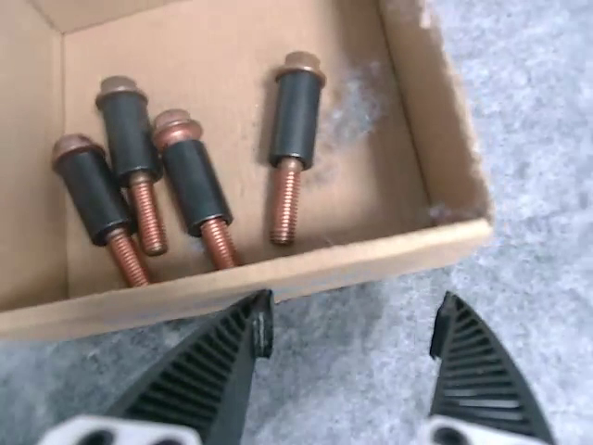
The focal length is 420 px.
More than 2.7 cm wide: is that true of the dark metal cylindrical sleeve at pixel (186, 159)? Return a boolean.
false

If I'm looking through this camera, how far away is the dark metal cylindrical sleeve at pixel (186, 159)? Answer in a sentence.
It's about 15.8 cm away.

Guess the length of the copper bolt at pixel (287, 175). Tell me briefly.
Around 3.2 cm, longest side.

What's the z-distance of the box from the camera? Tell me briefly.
Somewhere near 15.9 cm.

